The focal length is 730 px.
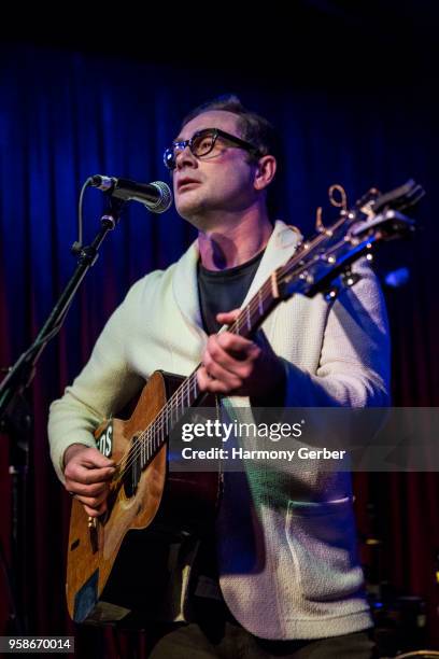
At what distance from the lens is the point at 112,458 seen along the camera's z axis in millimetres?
2391

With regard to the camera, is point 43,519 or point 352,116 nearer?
point 43,519

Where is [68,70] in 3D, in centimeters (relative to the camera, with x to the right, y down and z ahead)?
(-91, -156, 443)

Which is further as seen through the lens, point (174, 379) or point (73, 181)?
point (73, 181)

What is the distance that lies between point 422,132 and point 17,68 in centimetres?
263

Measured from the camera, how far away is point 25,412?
2.15 metres

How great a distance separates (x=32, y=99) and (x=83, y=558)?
9.58 feet

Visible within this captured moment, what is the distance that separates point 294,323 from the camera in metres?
2.02

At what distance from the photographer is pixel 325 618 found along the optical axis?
1.84 m

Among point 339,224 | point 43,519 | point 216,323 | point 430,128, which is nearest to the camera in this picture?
point 339,224

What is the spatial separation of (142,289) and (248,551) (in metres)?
1.11

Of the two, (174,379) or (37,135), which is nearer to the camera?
(174,379)

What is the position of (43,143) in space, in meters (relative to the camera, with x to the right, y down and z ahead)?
(-1.04, -1.10, 4.32)

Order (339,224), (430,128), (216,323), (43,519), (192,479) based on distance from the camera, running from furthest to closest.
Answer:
(430,128) → (43,519) → (216,323) → (192,479) → (339,224)

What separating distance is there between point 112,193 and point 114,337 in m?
0.61

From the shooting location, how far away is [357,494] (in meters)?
4.63

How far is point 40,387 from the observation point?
13.4 feet

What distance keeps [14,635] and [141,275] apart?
2.67 meters

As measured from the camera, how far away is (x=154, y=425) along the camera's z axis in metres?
2.06

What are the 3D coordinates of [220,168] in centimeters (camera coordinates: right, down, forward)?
(0, -54, 247)

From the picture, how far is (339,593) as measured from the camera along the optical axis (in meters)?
1.88

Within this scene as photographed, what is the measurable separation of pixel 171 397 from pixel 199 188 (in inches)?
31.0

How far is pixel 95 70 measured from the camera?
176 inches
